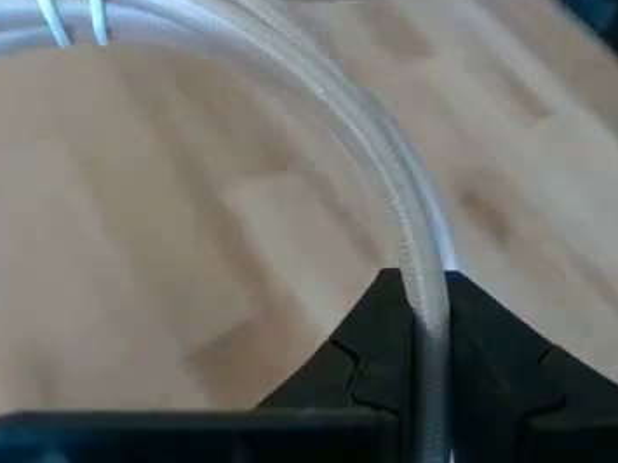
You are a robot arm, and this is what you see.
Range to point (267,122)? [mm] 249
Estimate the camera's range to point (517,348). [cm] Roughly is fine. 7
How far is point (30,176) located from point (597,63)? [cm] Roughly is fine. 39
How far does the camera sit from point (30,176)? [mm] 198
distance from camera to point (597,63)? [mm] 401
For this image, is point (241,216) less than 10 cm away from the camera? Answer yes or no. no
